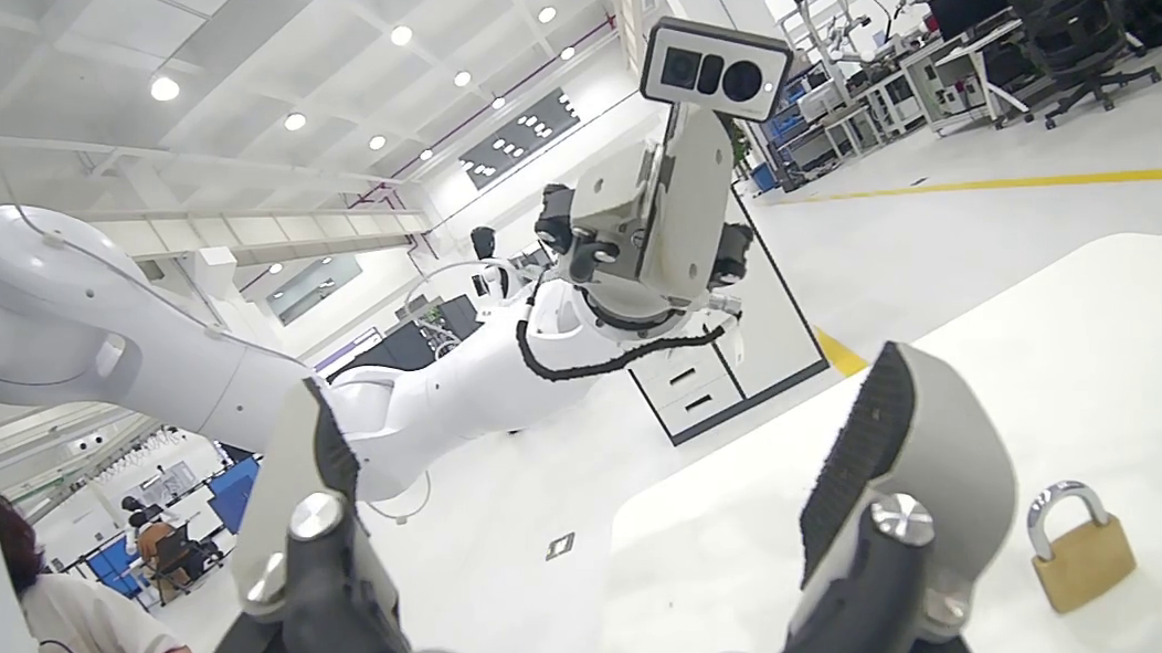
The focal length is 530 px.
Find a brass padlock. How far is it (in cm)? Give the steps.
Position in the image: (1091, 557)
Edge pixels: (1033, 561), (1119, 522)
Apparent size = √((1119 - 1033)² + (561 - 522)²) = 94 px
Actual size ≈ 4.2 cm
Distance = focal length × actual size / apparent size = 530 × 4.2 / 94 = 23.7 cm
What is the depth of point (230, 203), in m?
5.787
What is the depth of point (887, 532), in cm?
7.5
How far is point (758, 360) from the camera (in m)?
2.160
